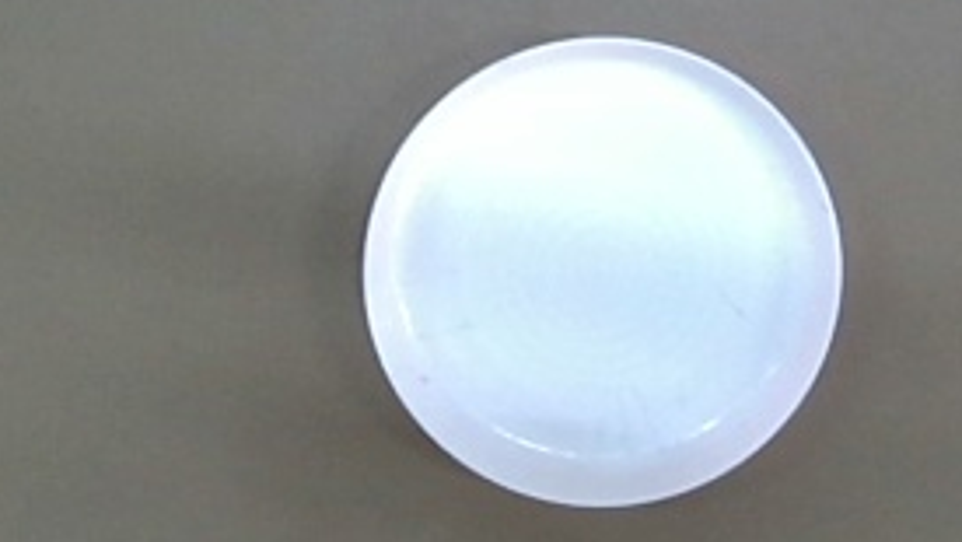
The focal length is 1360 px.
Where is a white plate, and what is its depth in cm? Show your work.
Location: (599, 239)
Endpoints: (365, 272), (841, 272)
Span in pixels = 841 - 365 = 476 px
True span ≈ 18.7 cm
Distance from the camera = focal length * true span / span in pixels = 1360 * 18.7 / 476 = 53.4 cm
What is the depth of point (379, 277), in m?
0.532
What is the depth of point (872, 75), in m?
0.533
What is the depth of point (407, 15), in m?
0.529
